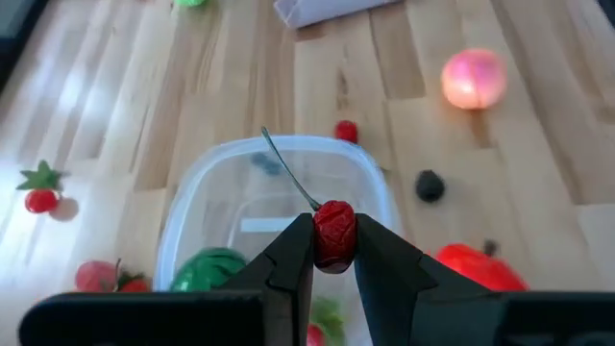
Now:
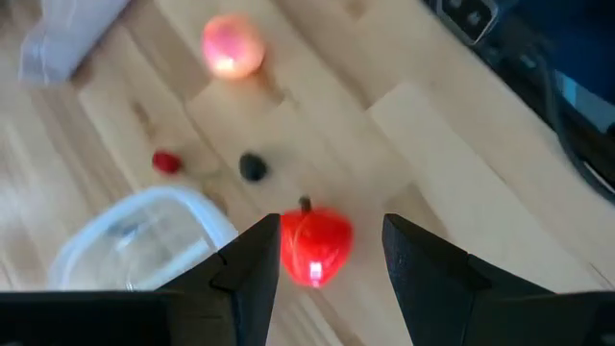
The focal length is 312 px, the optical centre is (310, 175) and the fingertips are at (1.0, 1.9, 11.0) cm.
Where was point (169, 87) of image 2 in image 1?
[381, 80]
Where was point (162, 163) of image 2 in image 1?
[347, 133]
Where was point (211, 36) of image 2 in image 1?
[472, 61]
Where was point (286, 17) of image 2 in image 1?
[527, 88]
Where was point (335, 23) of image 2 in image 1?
[579, 117]
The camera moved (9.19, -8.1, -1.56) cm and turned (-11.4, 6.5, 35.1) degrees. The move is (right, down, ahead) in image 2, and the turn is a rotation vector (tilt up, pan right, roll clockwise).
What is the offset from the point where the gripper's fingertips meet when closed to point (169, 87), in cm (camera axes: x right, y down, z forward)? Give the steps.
Same point in image 1: (381, 80)
Lens distortion: small
With the camera's turn undone = (381, 80) rotated by (11.4, -6.5, -35.1) degrees = (259, -4)
Shift in y = -4 − 87 = -91 px
Pixels from centre = -4 − 175 = -179 px
Depth = (focal length × move down − pixels from centre × move ahead) ÷ shift = (312 × (-8.1) − (-179) × (-1.56)) ÷ (-91) = (-2527.2 − 279.24) ÷ (-91) = -2806.44 ÷ (-91) = 30.8 cm
Right of the camera = (x − centre x) × depth ÷ focal length = (169 − 310) × 30.8 ÷ 312 = -13.9 cm
Down from the camera = (y − centre y) × depth ÷ focal length = (87 − 175) × 30.8 ÷ 312 = -8.7 cm
Offset = (right, down, depth) − fingertips = (-13.9, -8.7, 30.8) − (1.0, 1.9, 11.0) = (-14.9, -10.6, 19.8) cm
Between the fingers? no
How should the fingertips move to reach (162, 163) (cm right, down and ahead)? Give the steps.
Same point in image 1: (347, 133)
Lens distortion: small
With the camera's turn undone = (347, 133) rotated by (11.4, -6.5, -35.1) degrees = (263, 67)
Shift in x = 263 − 162 = 101 px
Pixels from centre = 263 − 310 = -47 px
Depth = (focal length × move right − pixels from centre × move ahead) ÷ shift = (312 × 9.19 − (-47) × (-1.56)) ÷ 101 = (2867.28 − 73.32) ÷ 101 = 2793.96 ÷ 101 = 27.7 cm
Right of the camera = (x − centre x) × depth ÷ focal length = (162 − 310) × 27.7 ÷ 312 = -13.1 cm
Down from the camera = (y − centre y) × depth ÷ focal length = (163 − 175) × 27.7 ÷ 312 = -1.1 cm
Offset = (right, down, depth) − fingertips = (-13.1, -1.1, 27.7) − (1.0, 1.9, 11.0) = (-14.1, -3.0, 16.7) cm
Between the fingers? no
